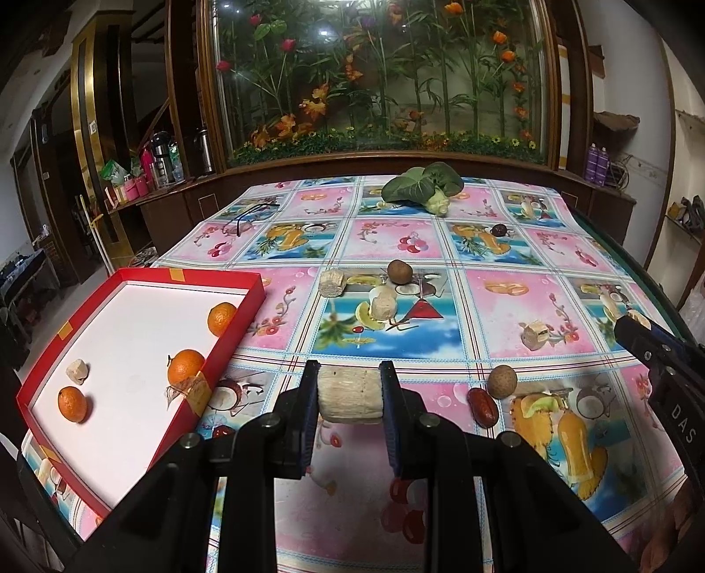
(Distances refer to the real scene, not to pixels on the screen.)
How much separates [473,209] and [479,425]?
0.41 m

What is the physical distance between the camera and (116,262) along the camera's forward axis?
5.269 feet

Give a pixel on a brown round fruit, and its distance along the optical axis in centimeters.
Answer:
(399,270), 26.3 centimeters

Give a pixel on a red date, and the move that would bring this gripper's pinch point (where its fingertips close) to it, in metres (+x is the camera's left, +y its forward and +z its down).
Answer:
(483, 406), offset (-0.084, 0.016, 0.033)

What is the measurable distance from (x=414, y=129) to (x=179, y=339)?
4.329 ft

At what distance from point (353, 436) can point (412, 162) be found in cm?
123.4

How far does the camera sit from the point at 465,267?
291 mm

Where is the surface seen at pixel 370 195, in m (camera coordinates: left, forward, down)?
(-0.041, 0.505, -0.202)

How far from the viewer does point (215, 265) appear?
1.150 ft

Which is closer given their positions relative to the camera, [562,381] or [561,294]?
[562,381]

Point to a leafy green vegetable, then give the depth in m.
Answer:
(421,187), 0.414 m

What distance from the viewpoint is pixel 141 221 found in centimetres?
156.8

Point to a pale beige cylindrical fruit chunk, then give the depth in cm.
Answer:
(350, 394), 10.2 cm

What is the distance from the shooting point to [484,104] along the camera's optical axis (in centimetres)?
97.5

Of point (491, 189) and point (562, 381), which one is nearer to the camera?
point (562, 381)

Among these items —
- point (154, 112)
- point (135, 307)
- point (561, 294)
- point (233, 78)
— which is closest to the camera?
point (561, 294)

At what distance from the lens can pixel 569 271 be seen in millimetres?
273

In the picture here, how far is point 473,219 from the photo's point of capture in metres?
0.41

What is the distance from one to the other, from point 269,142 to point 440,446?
4.844 feet

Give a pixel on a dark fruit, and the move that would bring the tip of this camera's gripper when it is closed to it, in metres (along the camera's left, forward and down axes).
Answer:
[499, 230], offset (-0.220, 0.218, -0.134)

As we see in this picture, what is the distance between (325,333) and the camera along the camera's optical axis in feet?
0.76

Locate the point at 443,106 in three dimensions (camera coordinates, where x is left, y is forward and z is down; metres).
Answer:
(-0.459, 1.024, -0.933)

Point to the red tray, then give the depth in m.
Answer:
[246,309], 0.234 m
